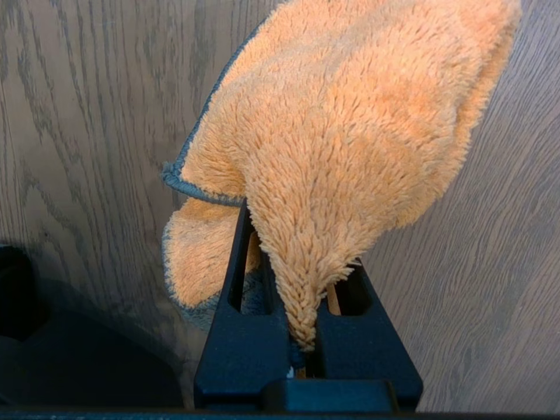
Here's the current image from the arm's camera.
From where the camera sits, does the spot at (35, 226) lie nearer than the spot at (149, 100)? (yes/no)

No.

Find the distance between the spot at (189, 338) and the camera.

0.521 m.

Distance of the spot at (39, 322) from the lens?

0.491 m.

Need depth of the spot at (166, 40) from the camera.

0.363 m.

